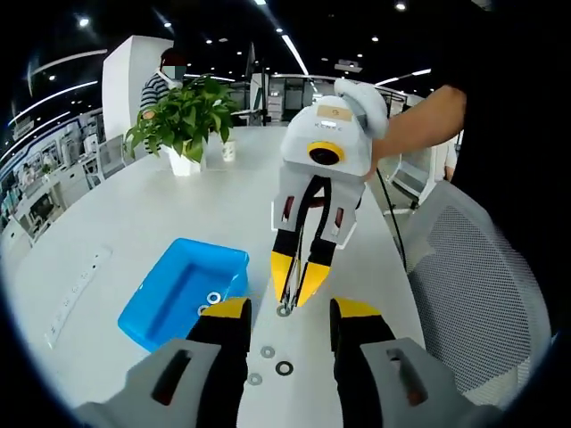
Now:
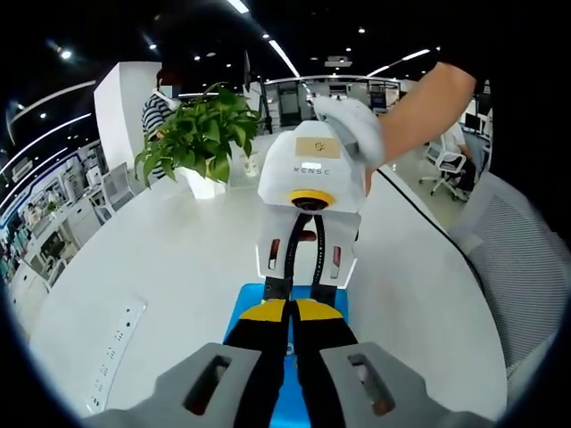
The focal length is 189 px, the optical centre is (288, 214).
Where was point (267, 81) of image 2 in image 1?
[275, 74]
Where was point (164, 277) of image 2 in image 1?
[130, 234]
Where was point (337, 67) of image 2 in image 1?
[347, 71]
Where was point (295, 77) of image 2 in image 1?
[304, 74]
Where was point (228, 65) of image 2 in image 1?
[239, 53]
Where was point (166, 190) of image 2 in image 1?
[152, 165]
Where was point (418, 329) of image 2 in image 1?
[322, 317]
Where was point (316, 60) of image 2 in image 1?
[326, 61]
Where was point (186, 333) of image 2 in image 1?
[133, 276]
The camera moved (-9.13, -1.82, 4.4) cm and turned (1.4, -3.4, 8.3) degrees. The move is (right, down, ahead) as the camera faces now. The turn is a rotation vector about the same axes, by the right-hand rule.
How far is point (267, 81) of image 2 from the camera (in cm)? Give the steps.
Match in image 1: (275, 74)
Lens distortion: too large to triangulate
Depth by eye ≈ 495.2 cm
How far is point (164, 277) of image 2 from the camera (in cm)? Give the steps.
Match in image 1: (130, 234)
Lens distortion: too large to triangulate
Depth by eye ≈ 29.0 cm
